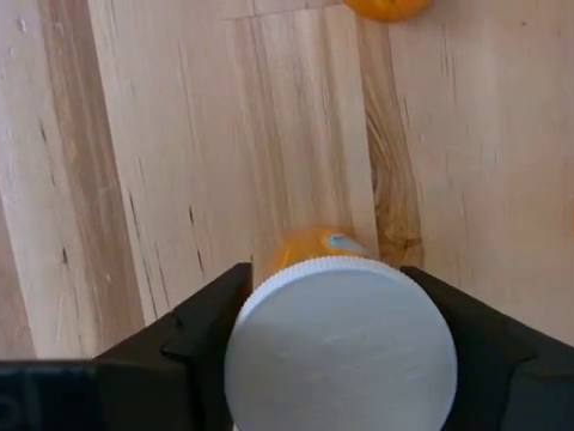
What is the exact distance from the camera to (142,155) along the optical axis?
0.135m

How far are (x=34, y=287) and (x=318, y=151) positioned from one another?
11.5cm

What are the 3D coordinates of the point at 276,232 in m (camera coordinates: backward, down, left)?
(-0.136, 0.006, 0.003)

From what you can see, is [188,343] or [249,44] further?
[249,44]

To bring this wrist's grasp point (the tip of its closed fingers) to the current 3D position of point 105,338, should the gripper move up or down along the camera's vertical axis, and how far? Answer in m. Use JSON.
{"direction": "down", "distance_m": 0.025}

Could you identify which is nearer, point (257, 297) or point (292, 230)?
point (257, 297)

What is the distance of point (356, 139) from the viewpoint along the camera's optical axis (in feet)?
0.429

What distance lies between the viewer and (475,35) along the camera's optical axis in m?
0.125

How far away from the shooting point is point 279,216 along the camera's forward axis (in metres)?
0.135

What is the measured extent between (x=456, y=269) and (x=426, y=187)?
0.031 metres

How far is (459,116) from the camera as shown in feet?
0.420

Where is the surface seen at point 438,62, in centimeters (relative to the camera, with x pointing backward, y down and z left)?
(-12.7, -5.0, -5.0)

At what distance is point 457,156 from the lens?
13.0cm

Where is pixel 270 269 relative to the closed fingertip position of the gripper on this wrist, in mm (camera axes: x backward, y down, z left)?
(-28, -1, 18)

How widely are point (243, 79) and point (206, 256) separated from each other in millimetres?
62

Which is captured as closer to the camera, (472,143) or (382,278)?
(382,278)

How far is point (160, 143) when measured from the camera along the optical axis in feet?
0.440

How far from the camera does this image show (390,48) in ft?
0.416

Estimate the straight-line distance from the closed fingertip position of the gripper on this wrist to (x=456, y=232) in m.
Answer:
0.054

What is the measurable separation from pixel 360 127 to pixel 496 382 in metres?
0.089

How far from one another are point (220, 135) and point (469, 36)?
88mm

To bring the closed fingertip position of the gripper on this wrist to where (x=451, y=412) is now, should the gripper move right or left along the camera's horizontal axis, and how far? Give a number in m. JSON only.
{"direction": "right", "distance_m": 0.021}

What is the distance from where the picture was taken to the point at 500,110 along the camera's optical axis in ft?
0.417

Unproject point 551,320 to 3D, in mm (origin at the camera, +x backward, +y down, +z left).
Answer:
(-134, 37, -94)

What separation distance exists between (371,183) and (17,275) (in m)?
0.132
